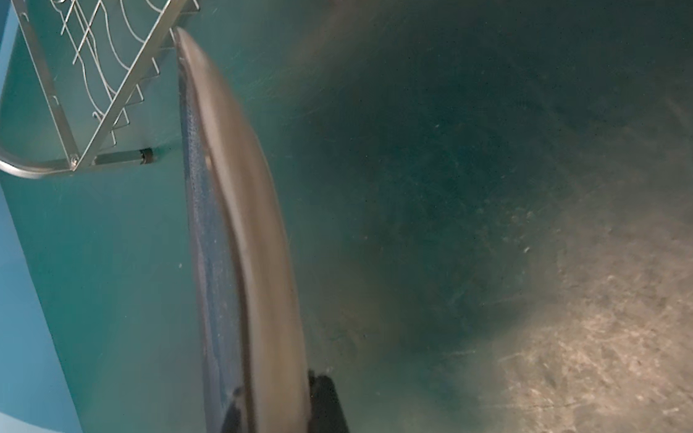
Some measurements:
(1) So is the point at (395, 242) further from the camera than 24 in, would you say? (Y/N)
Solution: N
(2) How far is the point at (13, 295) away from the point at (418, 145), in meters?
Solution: 0.845 m
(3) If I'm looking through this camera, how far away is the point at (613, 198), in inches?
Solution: 8.6 in
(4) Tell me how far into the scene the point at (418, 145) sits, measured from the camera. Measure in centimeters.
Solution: 25.9 cm
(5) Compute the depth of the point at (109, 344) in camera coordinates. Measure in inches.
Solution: 22.4 in
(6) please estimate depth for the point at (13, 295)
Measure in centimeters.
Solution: 71.5 cm
